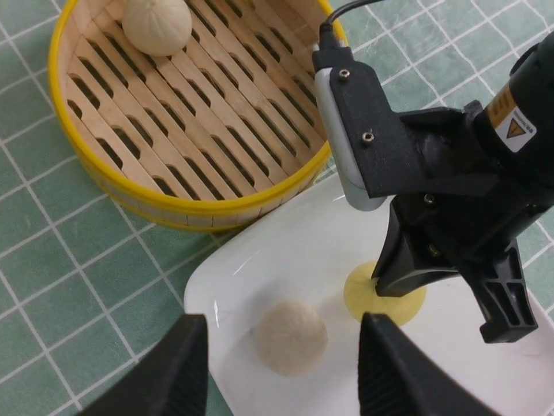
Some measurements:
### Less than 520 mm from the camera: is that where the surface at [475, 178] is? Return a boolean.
True

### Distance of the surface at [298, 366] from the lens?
358 mm.

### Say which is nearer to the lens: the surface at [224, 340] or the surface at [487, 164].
The surface at [487, 164].

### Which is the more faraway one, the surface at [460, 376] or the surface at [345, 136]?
The surface at [460, 376].

